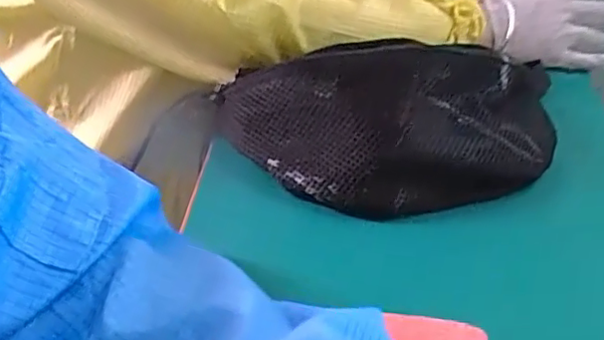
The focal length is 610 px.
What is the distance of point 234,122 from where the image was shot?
460 millimetres

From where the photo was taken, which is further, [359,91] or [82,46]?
[82,46]

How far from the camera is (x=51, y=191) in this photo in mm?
284

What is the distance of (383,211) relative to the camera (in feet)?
1.38

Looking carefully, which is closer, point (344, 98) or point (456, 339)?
point (456, 339)

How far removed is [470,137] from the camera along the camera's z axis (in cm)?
45.1

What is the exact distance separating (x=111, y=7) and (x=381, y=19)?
0.23 m

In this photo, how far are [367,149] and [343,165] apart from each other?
20 mm

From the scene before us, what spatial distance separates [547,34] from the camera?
1.990 feet

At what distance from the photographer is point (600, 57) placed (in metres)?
0.61

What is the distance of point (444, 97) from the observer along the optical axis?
17.46 inches

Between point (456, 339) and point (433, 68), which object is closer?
point (456, 339)

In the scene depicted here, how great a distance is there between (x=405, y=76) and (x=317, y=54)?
0.07 m

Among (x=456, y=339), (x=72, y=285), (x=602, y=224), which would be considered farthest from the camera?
(x=602, y=224)

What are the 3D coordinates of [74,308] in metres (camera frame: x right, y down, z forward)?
(-0.098, 0.060, 0.269)

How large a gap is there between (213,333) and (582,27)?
0.54 metres

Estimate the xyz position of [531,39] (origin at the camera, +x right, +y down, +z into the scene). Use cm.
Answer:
(23.0, -13.1, 60.3)

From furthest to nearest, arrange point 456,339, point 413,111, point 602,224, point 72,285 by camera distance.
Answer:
point 602,224
point 413,111
point 456,339
point 72,285

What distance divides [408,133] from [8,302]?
0.888 feet

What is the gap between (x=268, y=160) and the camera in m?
0.44

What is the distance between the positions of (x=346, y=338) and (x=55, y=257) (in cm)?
13.6

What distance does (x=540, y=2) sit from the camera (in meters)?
0.60

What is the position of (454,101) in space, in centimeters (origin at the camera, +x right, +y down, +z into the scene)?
(11.2, -5.1, 44.6)
